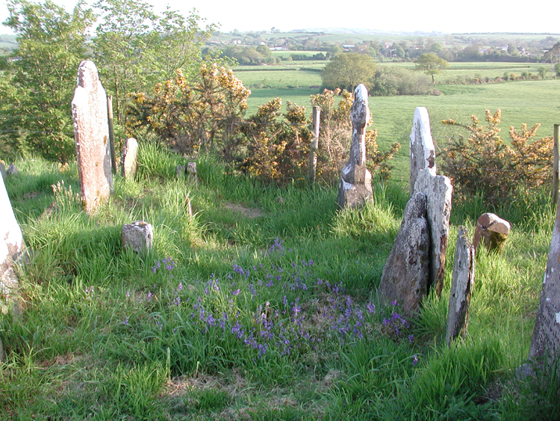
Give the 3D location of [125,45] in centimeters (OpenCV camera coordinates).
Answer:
(-729, -780, 2034)

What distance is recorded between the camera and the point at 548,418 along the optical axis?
228cm

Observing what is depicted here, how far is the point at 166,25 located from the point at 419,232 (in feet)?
78.2

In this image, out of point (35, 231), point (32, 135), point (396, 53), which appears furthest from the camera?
point (396, 53)

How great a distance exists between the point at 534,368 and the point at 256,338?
6.51 feet

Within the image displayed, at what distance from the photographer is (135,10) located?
2339cm

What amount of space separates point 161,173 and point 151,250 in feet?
10.8

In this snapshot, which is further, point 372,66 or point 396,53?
point 396,53

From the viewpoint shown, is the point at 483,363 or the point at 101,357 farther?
the point at 101,357

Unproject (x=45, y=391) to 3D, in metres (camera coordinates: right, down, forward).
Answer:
(-1.65, 1.27, 3.02)

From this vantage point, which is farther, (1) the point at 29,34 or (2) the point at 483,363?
(1) the point at 29,34

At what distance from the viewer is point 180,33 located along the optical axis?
2366 cm

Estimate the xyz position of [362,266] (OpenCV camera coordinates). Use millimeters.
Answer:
(903, 613, 4711)

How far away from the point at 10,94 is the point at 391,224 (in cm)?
1642

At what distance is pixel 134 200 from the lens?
654 cm

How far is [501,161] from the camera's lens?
286 inches

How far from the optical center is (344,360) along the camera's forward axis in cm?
329

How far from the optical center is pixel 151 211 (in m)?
5.57

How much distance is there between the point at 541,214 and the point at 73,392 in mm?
6307

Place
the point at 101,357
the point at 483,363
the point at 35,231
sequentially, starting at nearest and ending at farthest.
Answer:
the point at 483,363, the point at 101,357, the point at 35,231

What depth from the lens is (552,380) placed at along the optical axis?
238cm

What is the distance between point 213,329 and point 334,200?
11.9 feet

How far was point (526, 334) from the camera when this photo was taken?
3.45m
